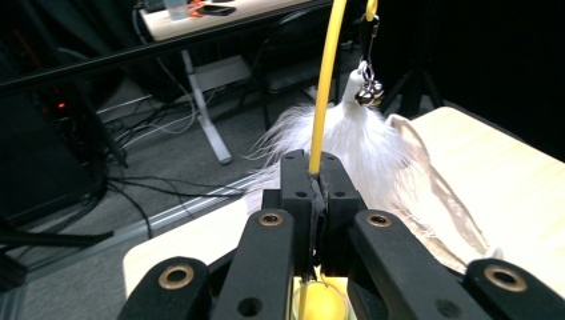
Q1. How far does the spot at (425,218) lie from the point of view of this shot? No need to be exact.
A1. approximately 0.5 metres

Q2. Find the depth of the spot at (229,208). No need to be exact.
A2. approximately 0.6 metres

Q3. Between the spot at (95,38) and the spot at (433,248), which is nearer the lens?
A3. the spot at (433,248)

Q4. Let me know whether the spot at (179,79) is farther from the camera than 3.7 metres.
A4. no

